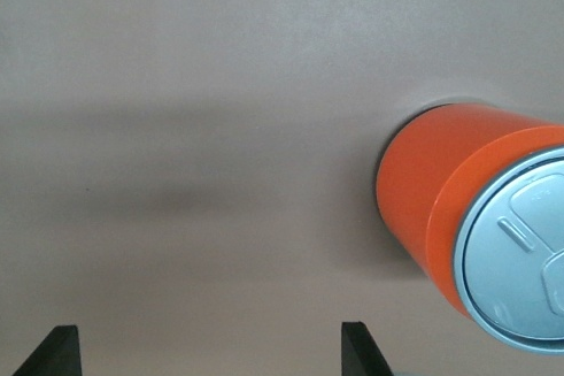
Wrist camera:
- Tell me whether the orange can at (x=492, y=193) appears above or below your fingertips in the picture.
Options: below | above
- above
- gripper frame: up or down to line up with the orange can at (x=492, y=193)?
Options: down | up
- up
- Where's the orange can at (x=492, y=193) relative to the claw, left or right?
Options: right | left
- right
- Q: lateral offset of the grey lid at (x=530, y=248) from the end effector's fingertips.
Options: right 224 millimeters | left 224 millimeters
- right 224 millimeters
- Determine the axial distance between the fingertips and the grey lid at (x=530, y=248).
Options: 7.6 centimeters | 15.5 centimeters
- 15.5 centimeters
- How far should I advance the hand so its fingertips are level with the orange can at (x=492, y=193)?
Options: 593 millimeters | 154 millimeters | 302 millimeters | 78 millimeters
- 154 millimeters
